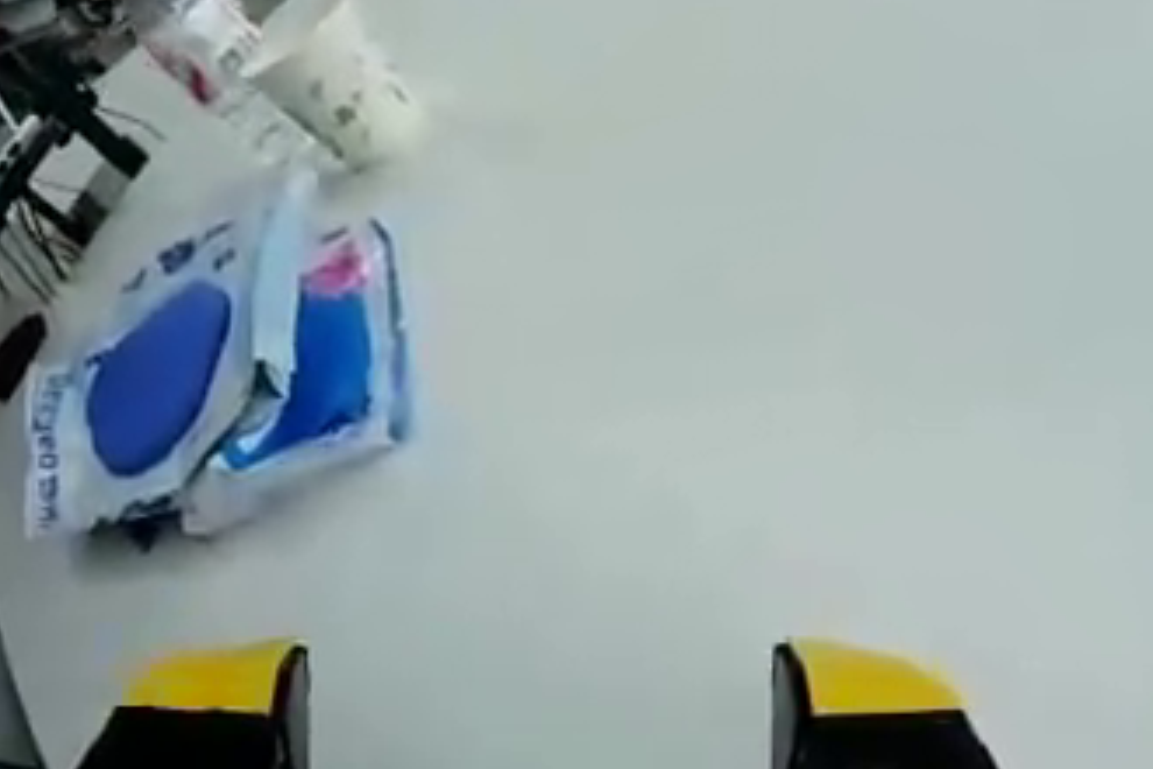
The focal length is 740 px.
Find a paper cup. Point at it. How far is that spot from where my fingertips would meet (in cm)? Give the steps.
Where the fingertips would meet: at (583, 623), depth ≈ 12.8 cm
Paper cup: at (333, 82), depth ≈ 34.2 cm
Ahead = object depth - fingertip depth = 34.2 - 12.8 = 21.4 cm
Right of the fingertips ≈ -10.4 cm
Down from the fingertips ≈ -17.3 cm
Straight-line distance = sqrt(ahead^2 + right^2 + down^2) = sqrt(21.4^2 + (-10.4)^2 + (-17.3)^2) = 29.4 cm
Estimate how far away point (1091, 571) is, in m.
0.11
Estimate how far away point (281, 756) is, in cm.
7.6
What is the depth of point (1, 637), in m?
0.35
